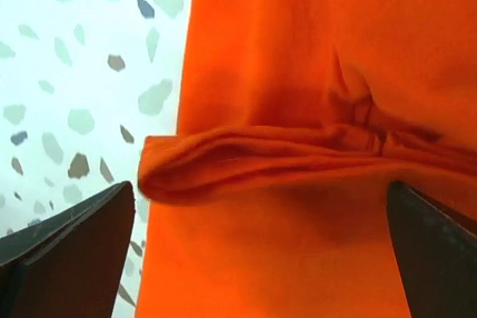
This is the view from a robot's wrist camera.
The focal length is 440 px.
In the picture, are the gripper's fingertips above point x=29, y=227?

yes

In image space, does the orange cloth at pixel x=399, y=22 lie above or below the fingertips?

above

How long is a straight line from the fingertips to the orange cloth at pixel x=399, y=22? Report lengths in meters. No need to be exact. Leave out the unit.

0.07

